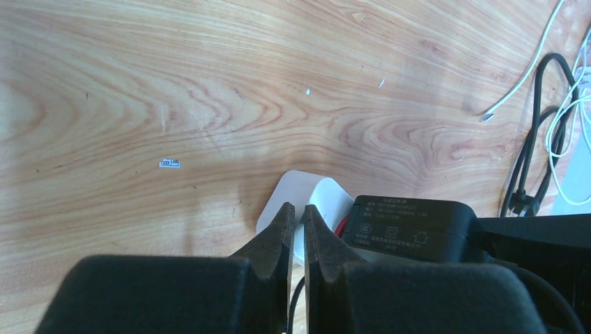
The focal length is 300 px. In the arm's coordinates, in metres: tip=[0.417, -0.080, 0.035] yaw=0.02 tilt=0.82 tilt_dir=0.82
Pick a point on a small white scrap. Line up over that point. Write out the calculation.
Small white scrap: at (169, 163)
Spot straight below the gripper: (270, 189)
Offset right in the image ~ -0.052 m
Offset up in the image ~ 0.024 m
Image right, in the arm's axes = (cos(yaw), sin(yaw)) = (cos(0.02), sin(0.02)) = (1.000, 0.020)
Image up, in the arm's axes = (-sin(yaw), cos(yaw)) = (-0.020, 1.000)
Move = offset right * image right + offset up * image up = -0.052 * (1.000, 0.020) + 0.024 * (-0.020, 1.000) = (-0.052, 0.023) m
Goal = tip + move = (0.417, -0.080) + (-0.052, 0.023) = (0.365, -0.057) m
Length of the move = sqrt((-0.052)**2 + 0.023**2) = 0.057 m
Lined up before moving (within 0.02 m)? 0.057 >= 0.02, so no
